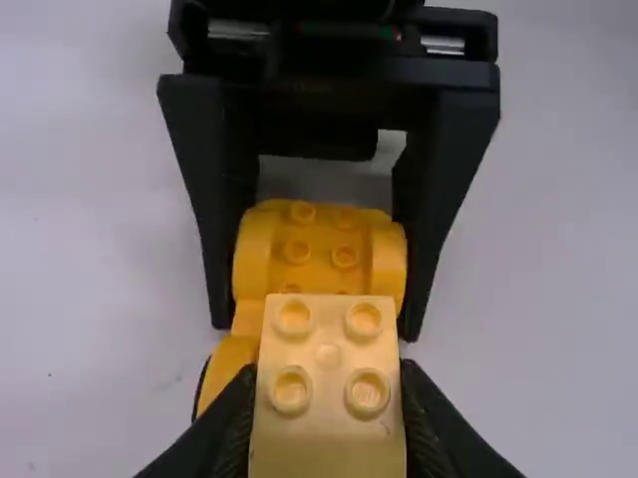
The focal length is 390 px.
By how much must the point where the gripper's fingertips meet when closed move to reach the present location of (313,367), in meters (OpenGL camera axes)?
(-0.004, 0.007, 0.009)

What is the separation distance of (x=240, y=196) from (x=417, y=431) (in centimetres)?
8.8

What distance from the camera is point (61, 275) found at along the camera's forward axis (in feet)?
0.474

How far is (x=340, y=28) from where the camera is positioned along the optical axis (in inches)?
4.32

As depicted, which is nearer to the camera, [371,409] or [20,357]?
[371,409]

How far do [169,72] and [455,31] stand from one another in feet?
0.515

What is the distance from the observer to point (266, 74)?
0.112 meters

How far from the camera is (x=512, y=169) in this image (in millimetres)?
197

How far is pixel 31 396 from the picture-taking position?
0.123 m

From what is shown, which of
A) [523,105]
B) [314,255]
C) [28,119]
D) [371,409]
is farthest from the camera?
[523,105]

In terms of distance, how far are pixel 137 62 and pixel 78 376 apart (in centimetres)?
16.8

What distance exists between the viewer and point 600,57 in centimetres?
26.2

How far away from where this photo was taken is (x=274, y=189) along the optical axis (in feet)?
0.575

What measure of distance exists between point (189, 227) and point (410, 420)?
11.9 cm

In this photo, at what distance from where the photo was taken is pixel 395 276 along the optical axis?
11.9 centimetres

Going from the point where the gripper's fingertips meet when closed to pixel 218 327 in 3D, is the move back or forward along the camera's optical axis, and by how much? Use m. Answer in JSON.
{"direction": "forward", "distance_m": 0.036}

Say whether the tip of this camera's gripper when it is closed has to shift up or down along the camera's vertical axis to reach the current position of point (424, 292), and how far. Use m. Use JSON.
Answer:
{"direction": "up", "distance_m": 0.018}

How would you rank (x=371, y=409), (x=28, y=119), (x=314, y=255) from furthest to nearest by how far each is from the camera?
1. (x=28, y=119)
2. (x=314, y=255)
3. (x=371, y=409)

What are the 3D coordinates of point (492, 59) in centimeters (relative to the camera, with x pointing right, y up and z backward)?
(5.1, 5.6, -11.8)

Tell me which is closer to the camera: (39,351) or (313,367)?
(313,367)

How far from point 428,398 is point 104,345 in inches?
4.47

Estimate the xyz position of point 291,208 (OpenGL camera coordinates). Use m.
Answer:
(-0.012, 0.011, -0.129)

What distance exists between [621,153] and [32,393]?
0.288 meters

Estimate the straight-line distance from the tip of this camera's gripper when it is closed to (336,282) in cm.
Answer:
3.5

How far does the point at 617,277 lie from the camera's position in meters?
0.169

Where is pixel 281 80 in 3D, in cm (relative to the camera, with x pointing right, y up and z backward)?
(-1.3, 4.7, -11.2)
